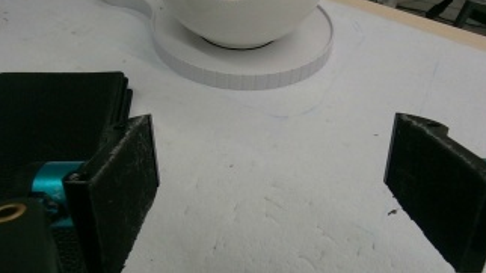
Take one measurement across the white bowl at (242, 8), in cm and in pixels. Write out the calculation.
Real span ≈ 11.0 cm
Opposite edges: (168, 9), (313, 9)
Apparent span = 313 - 168 = 145 px
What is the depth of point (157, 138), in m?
0.22
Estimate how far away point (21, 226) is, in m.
0.06
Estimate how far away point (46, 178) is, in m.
0.08
